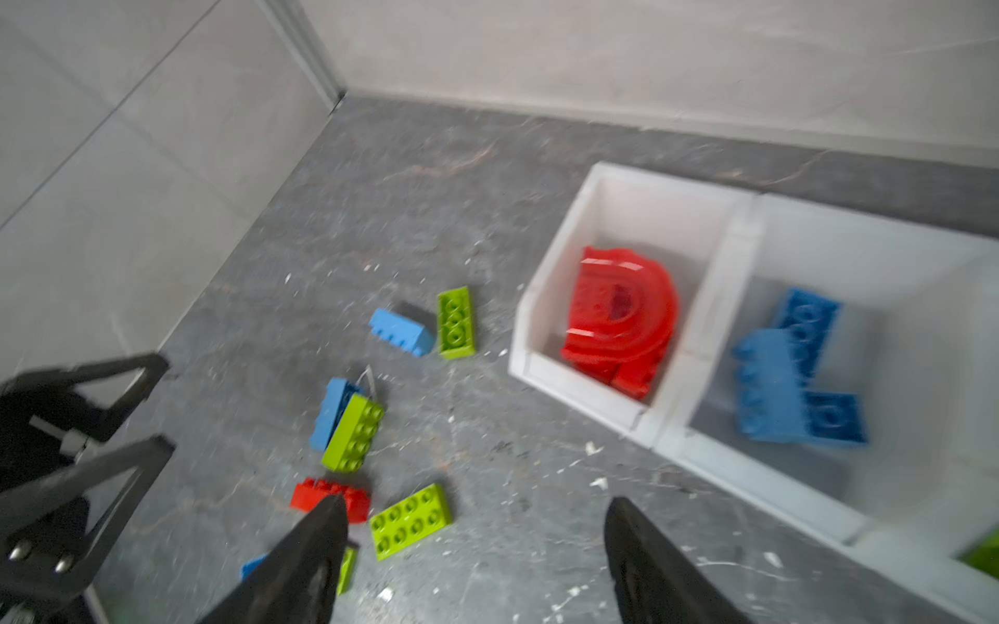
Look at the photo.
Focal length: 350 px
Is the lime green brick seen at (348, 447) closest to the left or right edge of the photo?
Left

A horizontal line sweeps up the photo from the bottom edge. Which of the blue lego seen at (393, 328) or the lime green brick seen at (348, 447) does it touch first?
The lime green brick

